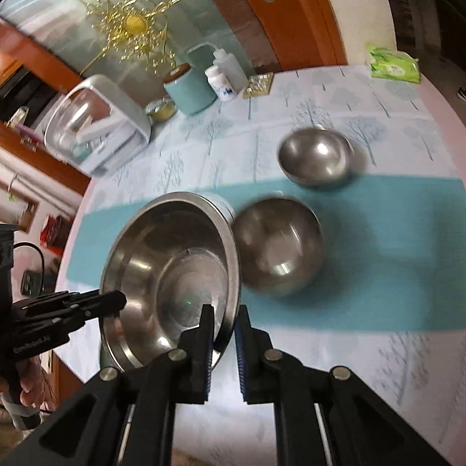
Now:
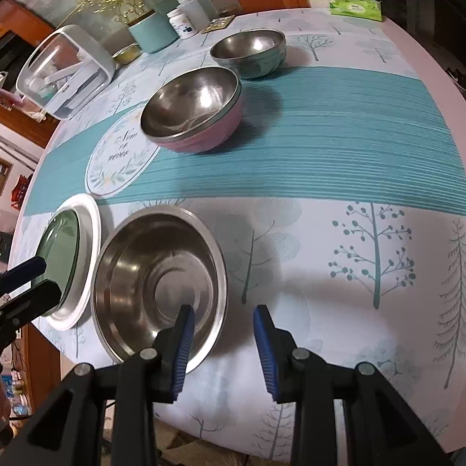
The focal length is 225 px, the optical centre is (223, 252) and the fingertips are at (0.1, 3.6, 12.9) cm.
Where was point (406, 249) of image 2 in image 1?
[424, 363]
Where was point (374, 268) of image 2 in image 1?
[401, 379]
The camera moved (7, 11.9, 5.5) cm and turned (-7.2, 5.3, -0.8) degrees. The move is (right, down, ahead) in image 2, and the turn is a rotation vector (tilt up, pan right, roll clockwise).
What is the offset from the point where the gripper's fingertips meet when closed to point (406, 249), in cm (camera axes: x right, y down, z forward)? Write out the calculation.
Match in image 1: (424, 363)
Lens distortion: too large to triangulate
Estimated depth ≈ 14.6 cm
Right of the camera ≈ 15.8 cm
Down from the camera ≈ -0.3 cm
Offset = (right, down, depth) - fingertips = (15.8, -0.3, 14.6) - (0.1, 3.6, 12.9) = (15.7, -3.9, 1.7) cm
Between the fingers? no
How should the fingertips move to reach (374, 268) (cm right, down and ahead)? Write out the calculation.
Match in image 1: (401, 379)
Lens distortion: too large to triangulate
Estimated depth ≈ 15.6 cm
Right of the camera ≈ 12.5 cm
Down from the camera ≈ 1.3 cm
Offset = (right, down, depth) - fingertips = (12.5, 1.3, 15.6) - (0.1, 3.6, 12.9) = (12.4, -2.3, 2.7) cm
Between the fingers? no
